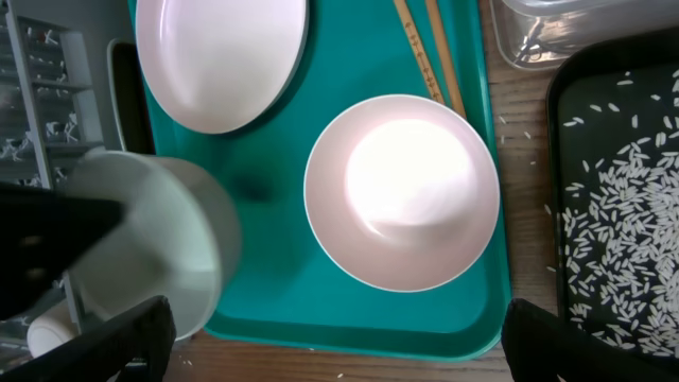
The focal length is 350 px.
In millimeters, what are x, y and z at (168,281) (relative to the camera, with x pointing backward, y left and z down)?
(-256, 126, 69)

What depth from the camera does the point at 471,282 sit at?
0.24 meters

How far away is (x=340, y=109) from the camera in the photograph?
0.26 meters

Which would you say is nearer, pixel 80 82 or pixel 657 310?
pixel 657 310

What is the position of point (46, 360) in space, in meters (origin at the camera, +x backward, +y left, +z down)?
(-0.060, 0.051, 0.030)

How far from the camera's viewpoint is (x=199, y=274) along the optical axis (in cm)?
24.5

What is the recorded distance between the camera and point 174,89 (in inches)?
12.55

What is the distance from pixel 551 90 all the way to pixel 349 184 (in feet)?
0.46

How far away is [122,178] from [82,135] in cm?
11.5

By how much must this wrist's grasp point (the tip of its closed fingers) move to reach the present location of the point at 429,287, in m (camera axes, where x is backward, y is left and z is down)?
(-0.115, -0.057, 0.025)

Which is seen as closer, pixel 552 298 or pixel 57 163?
pixel 552 298

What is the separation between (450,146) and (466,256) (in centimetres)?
7.1

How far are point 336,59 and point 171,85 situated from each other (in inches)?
6.53

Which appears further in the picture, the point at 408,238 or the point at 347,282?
the point at 347,282

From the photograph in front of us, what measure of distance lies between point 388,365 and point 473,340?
0.253 feet

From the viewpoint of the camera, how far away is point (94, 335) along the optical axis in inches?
2.71

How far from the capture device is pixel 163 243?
0.841 ft

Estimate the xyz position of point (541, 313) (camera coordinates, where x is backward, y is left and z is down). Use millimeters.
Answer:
(-81, -48, 29)

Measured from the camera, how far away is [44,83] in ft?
0.93

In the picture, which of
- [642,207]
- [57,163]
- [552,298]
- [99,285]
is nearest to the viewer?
[642,207]

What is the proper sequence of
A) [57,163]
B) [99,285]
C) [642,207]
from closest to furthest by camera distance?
[642,207], [99,285], [57,163]

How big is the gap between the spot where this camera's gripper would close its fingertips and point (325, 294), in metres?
0.20

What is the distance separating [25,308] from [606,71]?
34.5 cm

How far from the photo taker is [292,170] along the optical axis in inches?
11.31

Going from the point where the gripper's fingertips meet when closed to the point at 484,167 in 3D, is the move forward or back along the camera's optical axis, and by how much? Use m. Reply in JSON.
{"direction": "forward", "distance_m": 0.117}

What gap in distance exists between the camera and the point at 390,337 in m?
0.26

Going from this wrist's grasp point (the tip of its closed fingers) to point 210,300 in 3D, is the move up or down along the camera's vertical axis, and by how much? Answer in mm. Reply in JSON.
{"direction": "down", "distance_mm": 39}
